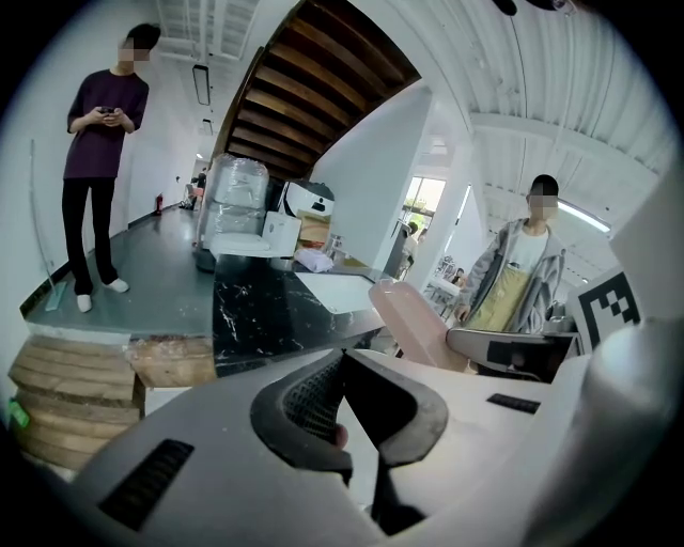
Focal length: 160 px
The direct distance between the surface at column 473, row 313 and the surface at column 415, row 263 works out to 1.25 m.
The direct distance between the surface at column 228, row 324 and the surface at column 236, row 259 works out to 0.37 m.
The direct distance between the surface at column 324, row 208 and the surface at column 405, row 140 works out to 1.09 m.
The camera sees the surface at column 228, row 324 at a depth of 0.27 m.
